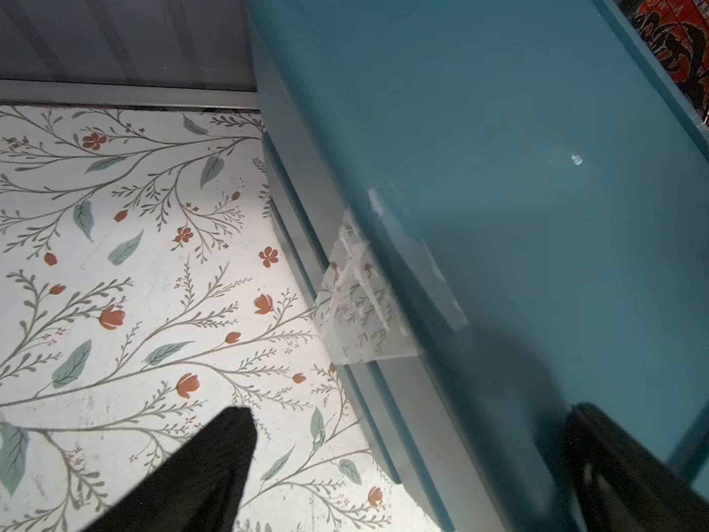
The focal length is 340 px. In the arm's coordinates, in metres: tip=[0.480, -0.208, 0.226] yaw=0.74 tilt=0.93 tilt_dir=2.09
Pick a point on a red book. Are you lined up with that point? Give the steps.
Red book: pixel (691, 9)
Where the gripper would land if lowered vertically: (331, 404)
Error right in the picture: about 0.267 m
Error up in the picture: about 0.295 m
Picture right, in the arm's axes = (cos(yaw), sin(yaw)) = (cos(0.74), sin(0.74)) = (0.738, 0.674)
Picture up, in the arm's axes = (-sin(yaw), cos(yaw)) = (-0.674, 0.738)
Move = error right * picture right + error up * picture up = 0.267 * (0.738, 0.674) + 0.295 * (-0.674, 0.738) = (-0.002, 0.398) m
New position = tip + move = (0.480, -0.208) + (-0.002, 0.398) = (0.478, 0.190) m
Distance to move = sqrt((-0.002)^2 + 0.398^2) = 0.398 m
Lined up (within 0.02 m)? 0.398 >= 0.02, so no
